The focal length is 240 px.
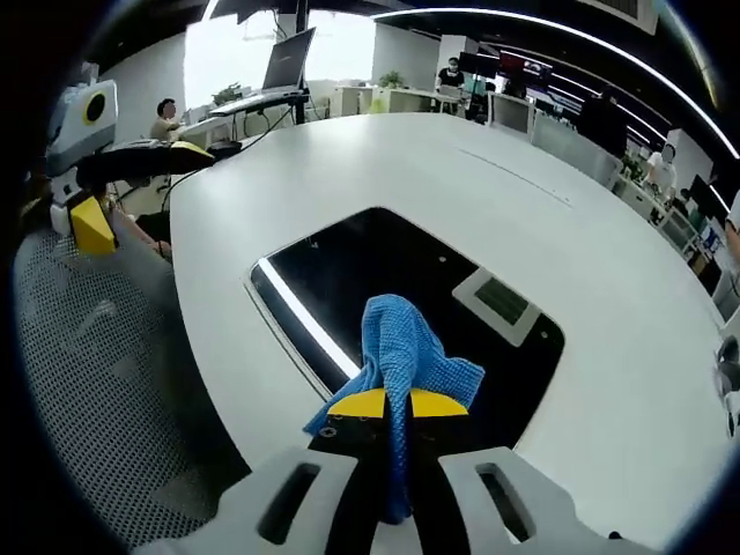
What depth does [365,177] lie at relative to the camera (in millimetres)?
323

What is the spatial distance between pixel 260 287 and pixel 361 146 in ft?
1.257

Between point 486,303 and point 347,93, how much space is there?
487.4 cm

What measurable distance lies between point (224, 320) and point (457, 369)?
0.162 m

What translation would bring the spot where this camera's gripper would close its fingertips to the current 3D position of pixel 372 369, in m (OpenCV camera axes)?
(-0.017, -0.009, -0.005)

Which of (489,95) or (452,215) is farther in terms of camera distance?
(489,95)

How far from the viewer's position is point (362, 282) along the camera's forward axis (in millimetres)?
183

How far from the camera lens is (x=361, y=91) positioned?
11.507 feet

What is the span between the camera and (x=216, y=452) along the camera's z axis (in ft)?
0.301

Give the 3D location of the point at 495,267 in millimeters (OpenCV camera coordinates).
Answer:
(104, -13, 213)

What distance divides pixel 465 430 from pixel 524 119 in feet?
7.364

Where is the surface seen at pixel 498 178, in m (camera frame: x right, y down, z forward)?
(0.211, -0.190, 0.388)

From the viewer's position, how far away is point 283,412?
0.117 metres

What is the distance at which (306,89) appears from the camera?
0.681m

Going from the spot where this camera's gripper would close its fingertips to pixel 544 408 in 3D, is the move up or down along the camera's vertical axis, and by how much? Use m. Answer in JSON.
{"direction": "down", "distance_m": 0.030}

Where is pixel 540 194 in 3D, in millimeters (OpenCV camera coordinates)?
(295, -163, 373)

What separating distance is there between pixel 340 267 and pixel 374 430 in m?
0.140

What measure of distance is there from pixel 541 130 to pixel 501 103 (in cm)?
106.4

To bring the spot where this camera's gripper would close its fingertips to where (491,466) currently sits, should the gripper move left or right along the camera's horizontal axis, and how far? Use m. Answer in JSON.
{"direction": "right", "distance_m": 0.019}

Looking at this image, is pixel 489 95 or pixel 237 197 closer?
pixel 237 197

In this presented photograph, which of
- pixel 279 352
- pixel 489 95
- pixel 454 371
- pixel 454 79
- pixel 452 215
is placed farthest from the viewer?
pixel 454 79

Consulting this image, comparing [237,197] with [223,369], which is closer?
[223,369]

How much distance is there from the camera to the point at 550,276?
21.3 cm

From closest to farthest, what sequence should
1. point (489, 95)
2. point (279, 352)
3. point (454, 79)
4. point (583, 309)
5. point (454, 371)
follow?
point (454, 371), point (279, 352), point (583, 309), point (489, 95), point (454, 79)

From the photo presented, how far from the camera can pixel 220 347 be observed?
0.139 metres

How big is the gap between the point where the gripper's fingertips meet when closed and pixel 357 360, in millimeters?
31

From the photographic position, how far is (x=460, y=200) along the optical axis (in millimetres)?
299
